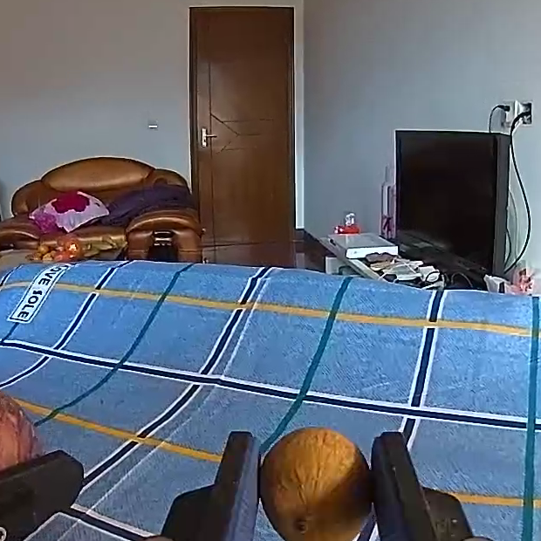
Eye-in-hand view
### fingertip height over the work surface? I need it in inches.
The tips are 4.2 in up.

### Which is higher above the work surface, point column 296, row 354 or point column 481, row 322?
It's point column 481, row 322.

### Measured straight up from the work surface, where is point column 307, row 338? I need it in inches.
Its height is 1.0 in.

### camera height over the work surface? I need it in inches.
It's 7.3 in up.

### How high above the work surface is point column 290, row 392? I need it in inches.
Its height is 0.0 in.

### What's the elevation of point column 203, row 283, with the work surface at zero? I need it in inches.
Its height is 1.9 in.

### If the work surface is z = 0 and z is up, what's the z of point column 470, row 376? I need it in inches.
Its height is 0.6 in.

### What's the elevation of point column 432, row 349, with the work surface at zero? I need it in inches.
Its height is 1.0 in.

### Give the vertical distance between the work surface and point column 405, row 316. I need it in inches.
It's 1.5 in up.

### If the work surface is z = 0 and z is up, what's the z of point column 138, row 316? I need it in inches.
It's 1.0 in up.

